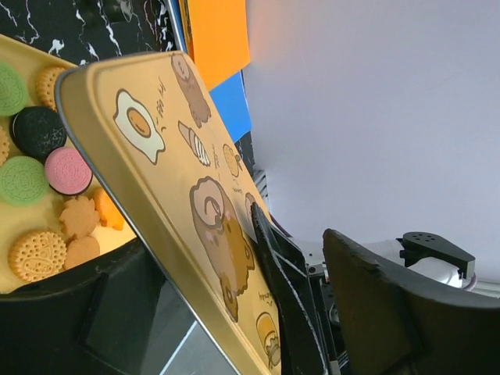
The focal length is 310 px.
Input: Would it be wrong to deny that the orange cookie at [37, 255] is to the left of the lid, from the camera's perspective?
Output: yes
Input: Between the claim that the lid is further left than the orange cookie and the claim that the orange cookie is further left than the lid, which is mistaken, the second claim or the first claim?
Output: the first claim
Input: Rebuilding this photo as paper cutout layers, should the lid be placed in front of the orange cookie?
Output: yes
